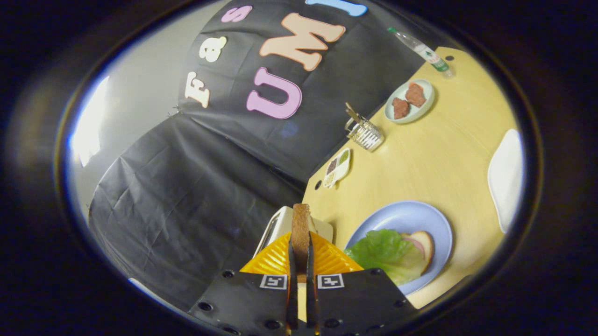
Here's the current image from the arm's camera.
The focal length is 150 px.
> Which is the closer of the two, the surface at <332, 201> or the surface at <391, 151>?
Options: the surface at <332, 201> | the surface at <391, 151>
the surface at <391, 151>
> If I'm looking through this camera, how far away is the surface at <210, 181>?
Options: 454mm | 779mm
779mm
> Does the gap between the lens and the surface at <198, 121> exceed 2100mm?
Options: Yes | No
No
